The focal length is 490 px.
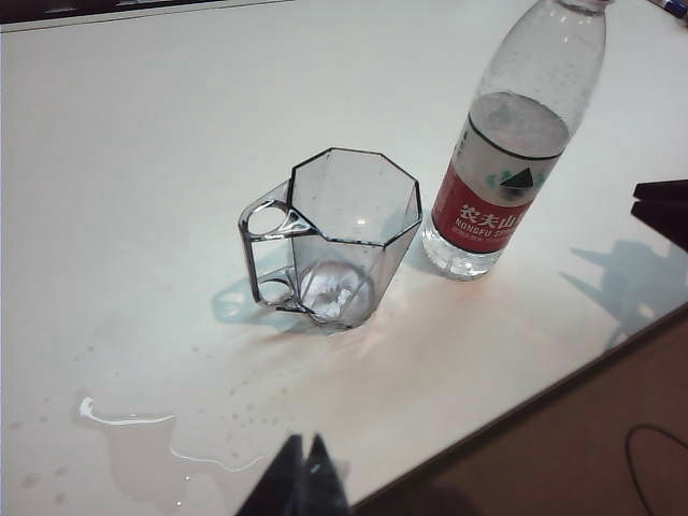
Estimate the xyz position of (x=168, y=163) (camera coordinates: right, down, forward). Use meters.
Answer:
(-0.157, -0.081, 0.416)

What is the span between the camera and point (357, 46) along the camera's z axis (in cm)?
58.4

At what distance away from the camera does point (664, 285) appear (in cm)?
41.7

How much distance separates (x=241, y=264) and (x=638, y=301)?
319 millimetres

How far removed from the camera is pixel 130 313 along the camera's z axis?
1.069 ft

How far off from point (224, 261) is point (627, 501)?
1.095m

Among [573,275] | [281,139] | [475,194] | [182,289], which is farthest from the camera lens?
[281,139]

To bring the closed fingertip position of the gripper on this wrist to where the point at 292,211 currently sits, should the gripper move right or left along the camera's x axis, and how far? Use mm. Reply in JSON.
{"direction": "left", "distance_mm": 24}

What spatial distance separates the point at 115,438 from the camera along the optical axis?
27.7 centimetres

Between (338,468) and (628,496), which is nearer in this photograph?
(338,468)

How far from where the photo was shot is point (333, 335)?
1.106ft

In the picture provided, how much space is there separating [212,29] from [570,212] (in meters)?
0.436

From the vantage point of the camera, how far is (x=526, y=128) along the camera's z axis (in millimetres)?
273

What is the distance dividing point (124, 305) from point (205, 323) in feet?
0.182

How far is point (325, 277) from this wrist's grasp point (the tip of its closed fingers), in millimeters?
205

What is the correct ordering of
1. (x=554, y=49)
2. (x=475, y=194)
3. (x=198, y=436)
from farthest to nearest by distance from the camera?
(x=475, y=194) > (x=198, y=436) > (x=554, y=49)

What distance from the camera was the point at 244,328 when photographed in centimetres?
33.1

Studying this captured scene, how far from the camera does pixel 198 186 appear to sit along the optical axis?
40.5 cm

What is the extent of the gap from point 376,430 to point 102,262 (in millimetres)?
222

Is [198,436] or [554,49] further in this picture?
[198,436]

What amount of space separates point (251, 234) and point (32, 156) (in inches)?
9.89

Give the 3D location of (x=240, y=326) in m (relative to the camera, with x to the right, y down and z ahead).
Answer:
(-0.077, 0.046, 0.332)

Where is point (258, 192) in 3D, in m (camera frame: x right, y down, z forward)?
(-0.080, -0.056, 0.411)

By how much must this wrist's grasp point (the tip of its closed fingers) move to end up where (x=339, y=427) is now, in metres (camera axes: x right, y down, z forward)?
(0.001, 0.065, 0.204)

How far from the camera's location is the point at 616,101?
599 millimetres

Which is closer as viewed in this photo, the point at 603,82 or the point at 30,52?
the point at 30,52

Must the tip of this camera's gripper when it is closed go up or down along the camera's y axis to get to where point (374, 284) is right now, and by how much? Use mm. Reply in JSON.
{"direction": "up", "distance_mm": 23}
